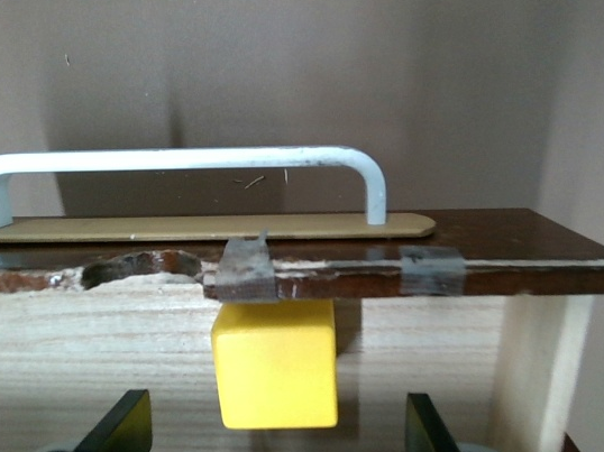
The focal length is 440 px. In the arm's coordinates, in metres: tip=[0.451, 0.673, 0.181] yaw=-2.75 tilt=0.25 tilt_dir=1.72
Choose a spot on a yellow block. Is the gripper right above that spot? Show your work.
Yellow block: pixel (275, 349)
Spot straight below the gripper: (287, 376)
Offset right in the picture ≈ -0.005 m
Offset up in the picture ≈ 0.013 m
Picture right, in the arm's axes = (cos(yaw), sin(yaw)) = (cos(-2.75), sin(-2.75)) = (-0.924, -0.382)
Picture up, in the arm's axes = (-sin(yaw), cos(yaw)) = (0.382, -0.924)
Move = offset right × picture right + offset up × picture up = -0.005 × (-0.924, -0.382) + 0.013 × (0.382, -0.924) = (0.010, -0.010) m
New position = tip + move = (0.451, 0.673) + (0.010, -0.010) = (0.461, 0.663) m
Distance to move = √(0.010² + (-0.010)²) = 0.014 m
Lined up (within 0.02 m)? 0.014 < 0.02, so yes
